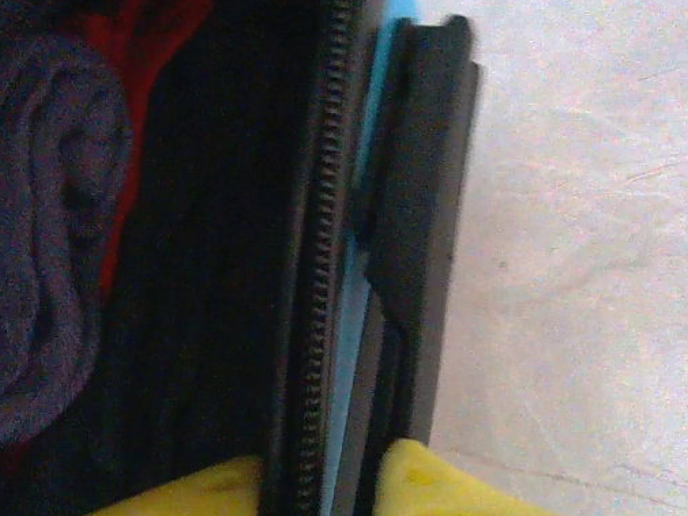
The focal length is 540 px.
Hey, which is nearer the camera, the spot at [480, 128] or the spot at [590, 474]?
the spot at [590, 474]
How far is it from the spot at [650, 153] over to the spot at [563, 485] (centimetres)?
Estimated: 10 centimetres.
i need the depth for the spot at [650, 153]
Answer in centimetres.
I'd say 16 centimetres.
